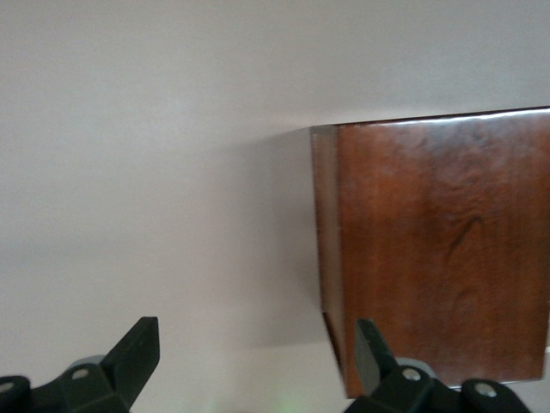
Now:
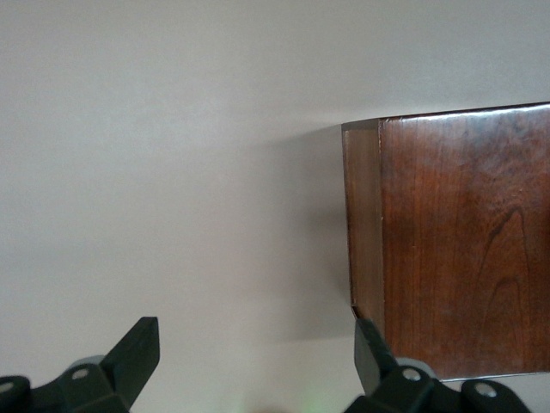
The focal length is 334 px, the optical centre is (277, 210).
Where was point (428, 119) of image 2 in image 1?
[384, 126]
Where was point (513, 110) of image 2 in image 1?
[472, 118]
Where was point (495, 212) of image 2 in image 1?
[455, 223]
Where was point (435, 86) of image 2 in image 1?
[405, 89]
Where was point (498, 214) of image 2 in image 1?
[458, 224]
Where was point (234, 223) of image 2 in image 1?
[201, 227]
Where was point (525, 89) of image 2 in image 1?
[496, 94]
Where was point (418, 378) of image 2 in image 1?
on the gripper
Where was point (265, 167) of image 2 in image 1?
[232, 170]
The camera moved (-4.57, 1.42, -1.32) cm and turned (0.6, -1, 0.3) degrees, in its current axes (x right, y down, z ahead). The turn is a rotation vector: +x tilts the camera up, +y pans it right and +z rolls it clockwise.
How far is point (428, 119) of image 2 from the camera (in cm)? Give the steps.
In image 1: (384, 126)
Lens distortion: small
Without the rotation = (384, 126) rotated by (-0.6, 1, -0.3) degrees = (390, 129)
Parallax in x = 390 − 428 = -38 px
Pixels from centre = 390 − 277 = 113 px
Depth = (focal length × move right − pixels from centre × move ahead) ÷ parallax = (334 × (-4.57) − 113 × (-1.32)) ÷ (-38) = (-1526.38 − (-149.16)) ÷ (-38) = -1377.22 ÷ (-38) = 36.2 cm
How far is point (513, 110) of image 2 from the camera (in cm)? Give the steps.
In image 1: (472, 118)
Lens distortion: small
Without the rotation = (472, 118) rotated by (-0.6, 1, -0.3) degrees = (479, 120)
Parallax in x = 479 − 513 = -34 px
Pixels from centre = 479 − 277 = 202 px
Depth = (focal length × move right − pixels from centre × move ahead) ÷ parallax = (334 × (-4.57) − 202 × (-1.32)) ÷ (-34) = (-1526.38 − (-266.64)) ÷ (-34) = -1259.74 ÷ (-34) = 37.1 cm
